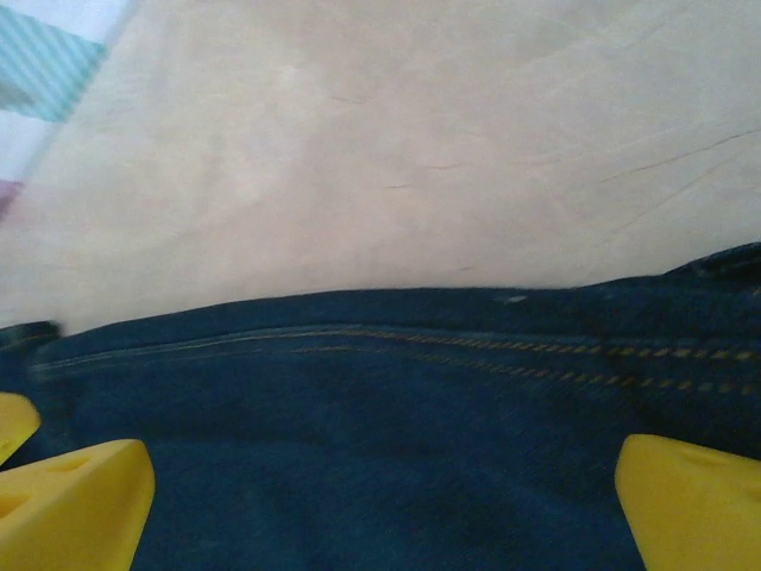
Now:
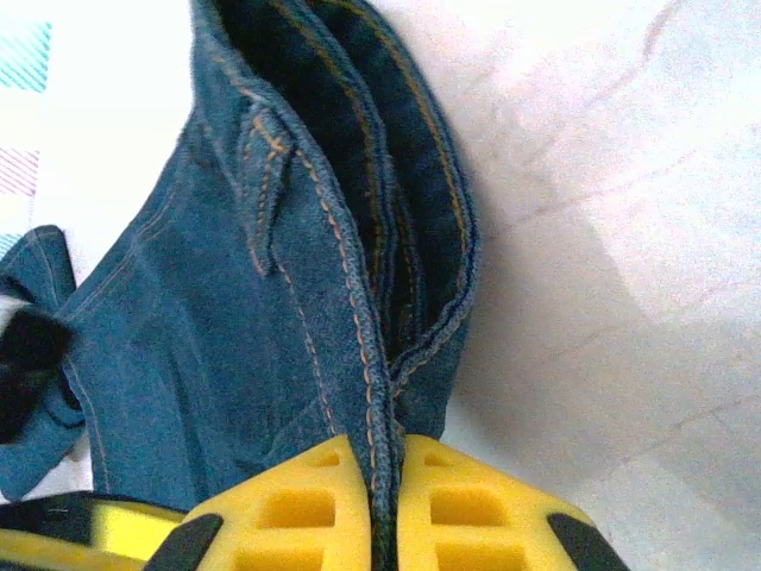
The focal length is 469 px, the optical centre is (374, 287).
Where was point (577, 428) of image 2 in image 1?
out of view
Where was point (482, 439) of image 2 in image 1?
out of view
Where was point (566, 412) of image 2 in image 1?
out of view
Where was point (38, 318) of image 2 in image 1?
moved
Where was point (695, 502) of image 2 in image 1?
out of view
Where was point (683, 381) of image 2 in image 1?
out of view
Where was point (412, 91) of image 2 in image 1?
out of view
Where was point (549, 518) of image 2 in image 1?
on the gripper
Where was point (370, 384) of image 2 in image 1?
moved
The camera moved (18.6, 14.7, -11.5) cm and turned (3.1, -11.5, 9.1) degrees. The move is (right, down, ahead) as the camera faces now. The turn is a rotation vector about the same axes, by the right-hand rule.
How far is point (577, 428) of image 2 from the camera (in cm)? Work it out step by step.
In image 1: out of view, so can't triangulate
Depth ≈ 10.8 cm
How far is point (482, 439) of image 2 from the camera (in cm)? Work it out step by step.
In image 1: out of view, so can't triangulate
Depth ≈ 12.7 cm
